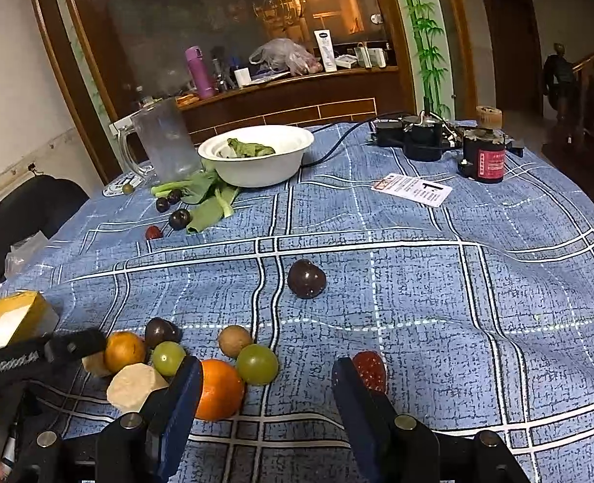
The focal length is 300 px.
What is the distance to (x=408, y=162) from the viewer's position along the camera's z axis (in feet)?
1.25

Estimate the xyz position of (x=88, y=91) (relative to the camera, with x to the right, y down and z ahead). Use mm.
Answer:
(-1049, -849, 1154)

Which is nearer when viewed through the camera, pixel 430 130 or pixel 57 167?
pixel 430 130

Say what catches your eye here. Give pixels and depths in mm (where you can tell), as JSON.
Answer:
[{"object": "brownish-orange fruit", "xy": [125, 350], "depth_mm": 171}, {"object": "green grape", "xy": [257, 363], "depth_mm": 153}, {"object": "glass jug", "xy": [166, 140]}, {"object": "dark plum", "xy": [306, 279], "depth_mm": 208}, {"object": "red-labelled can", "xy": [484, 155], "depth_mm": 296}, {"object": "red strawberry", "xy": [369, 370], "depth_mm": 141}]

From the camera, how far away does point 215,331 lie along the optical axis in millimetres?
201

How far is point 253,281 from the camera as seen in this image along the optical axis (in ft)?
0.77

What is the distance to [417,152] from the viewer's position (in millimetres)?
379

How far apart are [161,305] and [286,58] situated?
3.308 ft

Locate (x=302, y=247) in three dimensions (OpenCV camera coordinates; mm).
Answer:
(4, 5, 228)

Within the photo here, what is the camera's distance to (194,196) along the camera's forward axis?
15.57 inches

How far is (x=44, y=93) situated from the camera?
108.4 centimetres

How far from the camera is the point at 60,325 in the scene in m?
0.24

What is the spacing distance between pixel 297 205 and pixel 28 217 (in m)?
1.25

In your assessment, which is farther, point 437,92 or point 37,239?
point 437,92

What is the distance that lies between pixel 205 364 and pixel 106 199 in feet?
1.76

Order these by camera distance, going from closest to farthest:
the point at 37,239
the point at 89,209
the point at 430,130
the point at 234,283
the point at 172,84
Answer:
the point at 234,283
the point at 430,130
the point at 89,209
the point at 37,239
the point at 172,84

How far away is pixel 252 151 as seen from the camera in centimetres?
38.5

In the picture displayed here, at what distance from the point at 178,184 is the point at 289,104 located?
0.71 m
